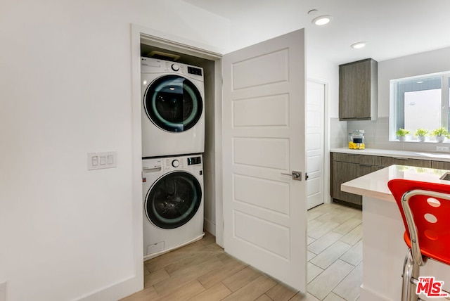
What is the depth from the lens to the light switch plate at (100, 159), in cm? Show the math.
Edges: (87, 161), (116, 159)
True size across the line of sight ≈ 21.2 cm
Apparent size = √((116 - 87)² + (161 - 159)²) = 29 px
Focal length ≈ 220 px
Distance = focal length · true size / apparent size = 220 · 21.2 / 29 = 160.8 cm
